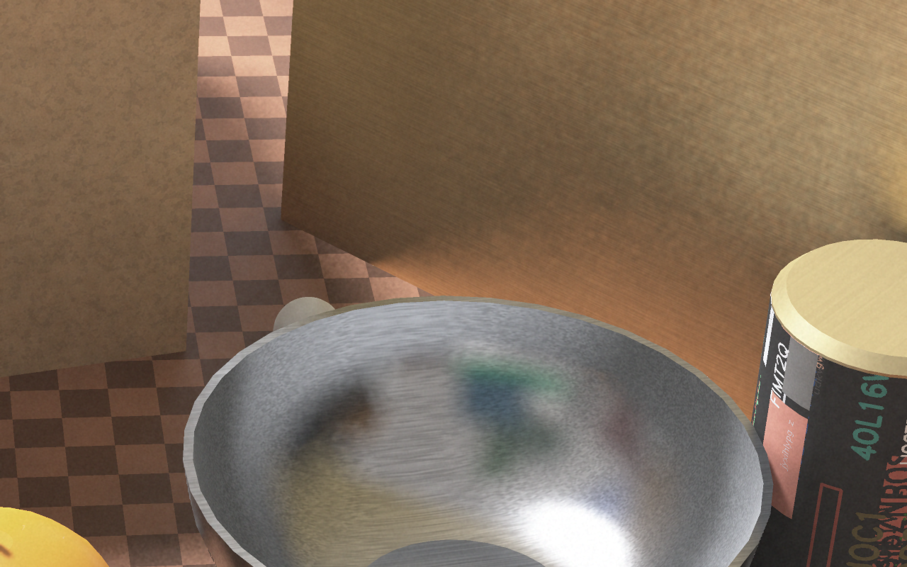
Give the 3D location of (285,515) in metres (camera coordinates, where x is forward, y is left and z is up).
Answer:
(1.065, 0.053, -0.073)

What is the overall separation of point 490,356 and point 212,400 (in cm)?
10.6

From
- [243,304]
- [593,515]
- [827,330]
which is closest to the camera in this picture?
[827,330]

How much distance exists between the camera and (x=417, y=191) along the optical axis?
3.920ft

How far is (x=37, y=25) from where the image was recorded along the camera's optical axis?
42.43 inches

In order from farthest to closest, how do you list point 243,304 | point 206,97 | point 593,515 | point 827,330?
point 206,97, point 243,304, point 593,515, point 827,330

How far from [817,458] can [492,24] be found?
0.684 ft

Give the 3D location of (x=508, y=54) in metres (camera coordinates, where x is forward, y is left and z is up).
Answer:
(1.142, -0.019, 0.077)

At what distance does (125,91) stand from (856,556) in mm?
282

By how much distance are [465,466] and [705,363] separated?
97 mm

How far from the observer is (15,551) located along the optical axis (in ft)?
3.10

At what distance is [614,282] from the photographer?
1152 millimetres

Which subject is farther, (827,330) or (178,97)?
(178,97)

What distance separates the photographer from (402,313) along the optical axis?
1.09 m

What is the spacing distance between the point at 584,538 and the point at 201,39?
1.181ft

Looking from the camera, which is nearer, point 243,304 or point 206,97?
point 243,304

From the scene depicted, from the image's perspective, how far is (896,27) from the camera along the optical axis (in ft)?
3.40

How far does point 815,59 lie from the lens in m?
1.06

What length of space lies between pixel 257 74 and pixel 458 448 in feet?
0.94

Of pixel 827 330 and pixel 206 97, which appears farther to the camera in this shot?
pixel 206 97

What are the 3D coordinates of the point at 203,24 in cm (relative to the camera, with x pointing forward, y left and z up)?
(136.8, 10.2, 10.5)

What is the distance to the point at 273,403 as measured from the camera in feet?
3.51

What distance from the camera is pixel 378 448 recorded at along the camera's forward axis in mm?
1093
